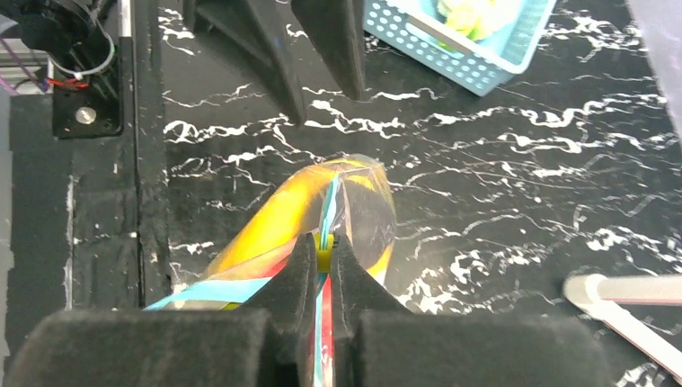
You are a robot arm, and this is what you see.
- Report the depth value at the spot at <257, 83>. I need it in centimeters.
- Roughly 21.5 cm.
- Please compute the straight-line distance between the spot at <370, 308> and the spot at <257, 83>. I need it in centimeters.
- Roughly 16.7 cm.
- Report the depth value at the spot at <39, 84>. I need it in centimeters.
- Roughly 41.8 cm.
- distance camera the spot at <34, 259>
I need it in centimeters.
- Roughly 37.5 cm.
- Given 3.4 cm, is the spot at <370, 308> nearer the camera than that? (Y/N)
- N.
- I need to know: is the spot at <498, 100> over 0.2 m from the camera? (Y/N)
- Y.
